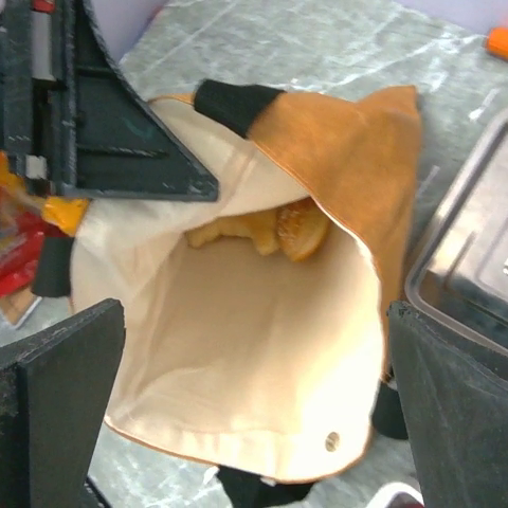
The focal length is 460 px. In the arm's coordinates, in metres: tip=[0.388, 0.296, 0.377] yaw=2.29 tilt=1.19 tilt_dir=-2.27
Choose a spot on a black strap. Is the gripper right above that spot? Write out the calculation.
Black strap: at (230, 105)
Going straight down, the gripper lands at: (361, 354)
Error right in the picture ≈ -0.027 m
Error up in the picture ≈ 0.103 m
Picture right, in the arm's axes = (cos(yaw), sin(yaw)) = (cos(2.29), sin(2.29)) = (-0.659, 0.752)
Picture up, in the arm's axes = (-sin(yaw), cos(yaw)) = (-0.752, -0.659)
Move = error right × picture right + error up × picture up = -0.027 × (-0.659, 0.752) + 0.103 × (-0.752, -0.659) = (-0.060, -0.088) m
Target = tip + move = (0.388, 0.296) + (-0.060, -0.088) = (0.328, 0.208) m
Length of the move = √((-0.060)² + (-0.088)²) = 0.107 m
Lined up (within 0.02 m)? 0.107 ≥ 0.02, so no
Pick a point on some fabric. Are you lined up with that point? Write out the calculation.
Fabric: at (254, 360)
Going straight down, the gripper lands at: (361, 354)
Error right in the picture ≈ -0.094 m
Error up in the picture ≈ -0.001 m
Picture right, in the arm's axes = (cos(yaw), sin(yaw)) = (cos(2.29), sin(2.29)) = (-0.659, 0.752)
Picture up, in the arm's axes = (-sin(yaw), cos(yaw)) = (-0.752, -0.659)
Move = error right × picture right + error up × picture up = -0.094 × (-0.659, 0.752) + (-0.001) × (-0.752, -0.659) = (0.063, -0.070) m
Target = tip + move = (0.388, 0.296) + (0.063, -0.070) = (0.451, 0.226) m
Length of the move = √(0.063² + (-0.070)²) = 0.094 m
Lined up (within 0.02 m)? 0.094 ≥ 0.02, so no
